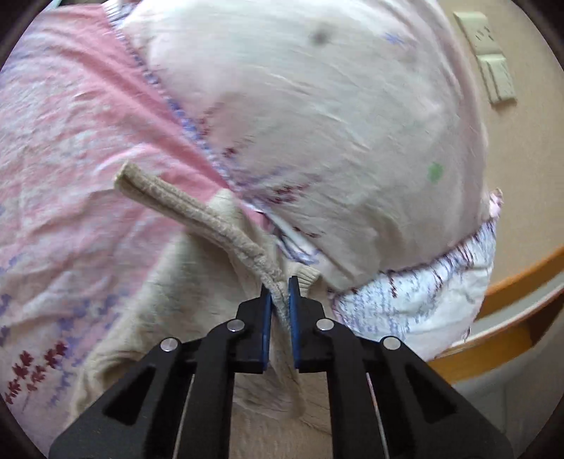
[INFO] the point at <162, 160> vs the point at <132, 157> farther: the point at <162, 160>
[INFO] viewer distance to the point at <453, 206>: 20.8 centimetres
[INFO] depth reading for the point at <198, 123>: 17.6 centimetres
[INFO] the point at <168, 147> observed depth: 17.0 centimetres
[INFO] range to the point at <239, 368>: 6.5 centimetres
